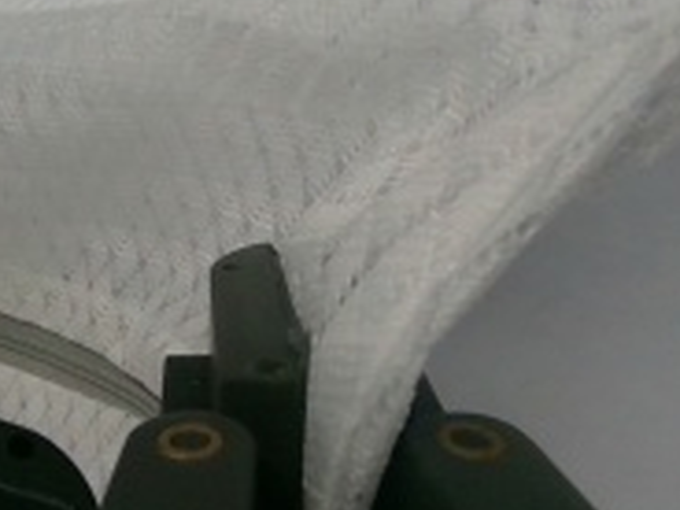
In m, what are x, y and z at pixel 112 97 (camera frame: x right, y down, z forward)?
(-0.049, -0.034, 0.169)

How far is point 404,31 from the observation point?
0.456 ft

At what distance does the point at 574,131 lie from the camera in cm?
9.6

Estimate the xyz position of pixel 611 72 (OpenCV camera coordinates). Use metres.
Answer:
(0.031, -0.021, 0.100)

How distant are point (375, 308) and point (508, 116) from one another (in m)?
0.032

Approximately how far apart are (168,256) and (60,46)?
0.262 ft

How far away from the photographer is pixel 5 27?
0.201 metres

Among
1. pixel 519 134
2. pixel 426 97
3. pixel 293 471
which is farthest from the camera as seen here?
pixel 426 97

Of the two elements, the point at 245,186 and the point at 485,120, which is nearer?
the point at 485,120

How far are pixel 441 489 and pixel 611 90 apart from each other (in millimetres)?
54

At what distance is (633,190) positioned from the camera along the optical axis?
0.436ft

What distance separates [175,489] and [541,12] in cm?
9.2

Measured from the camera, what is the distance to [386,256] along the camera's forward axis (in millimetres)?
93

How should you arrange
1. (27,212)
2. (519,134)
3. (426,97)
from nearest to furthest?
(519,134), (426,97), (27,212)

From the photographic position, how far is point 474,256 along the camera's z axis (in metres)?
0.089

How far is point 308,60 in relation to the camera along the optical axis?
5.83 inches

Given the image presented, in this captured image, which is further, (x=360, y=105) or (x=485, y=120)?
(x=360, y=105)

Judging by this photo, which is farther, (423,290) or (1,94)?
(1,94)

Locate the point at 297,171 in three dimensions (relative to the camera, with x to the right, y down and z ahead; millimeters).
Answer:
(-7, -13, 127)

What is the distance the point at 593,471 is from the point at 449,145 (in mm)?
53

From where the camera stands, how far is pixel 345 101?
0.435 feet

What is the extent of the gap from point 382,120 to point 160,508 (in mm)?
76

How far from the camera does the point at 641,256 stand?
0.424 ft
